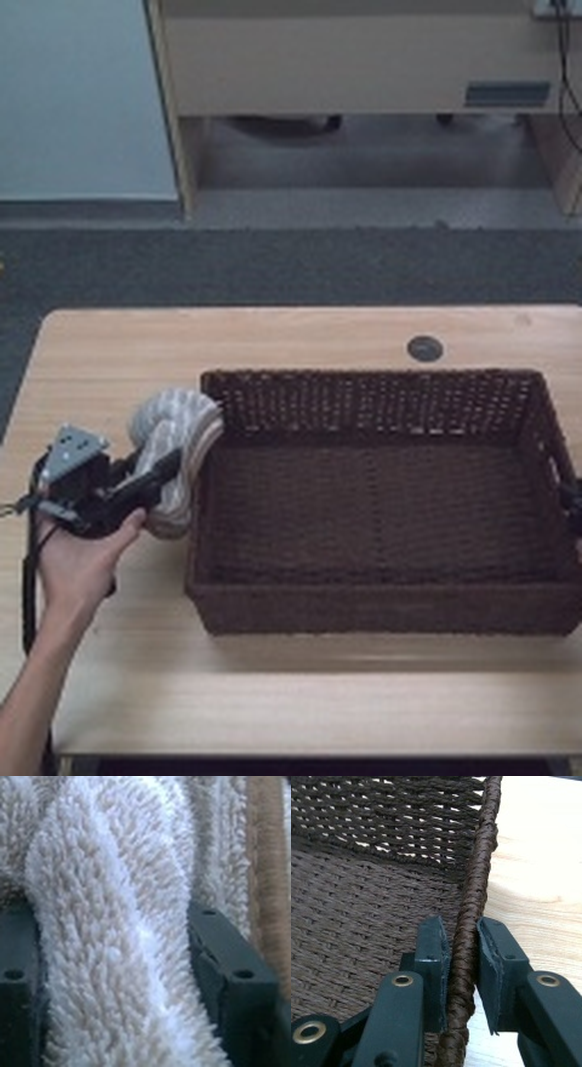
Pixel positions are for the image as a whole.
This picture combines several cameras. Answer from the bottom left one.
The distance between the lens and the towel at pixel <110, 868> is 88 millimetres.
The distance between the lens and the surface at <142, 952> is 83 millimetres.
The distance between the lens and the surface at <255, 988> is 80 millimetres.
The distance between the lens and the surface at <169, 852> is 95 millimetres.
The distance between the lens and the surface at <253, 902> is 120 millimetres.
The distance between the lens and the surface at <130, 997> is 80 millimetres.
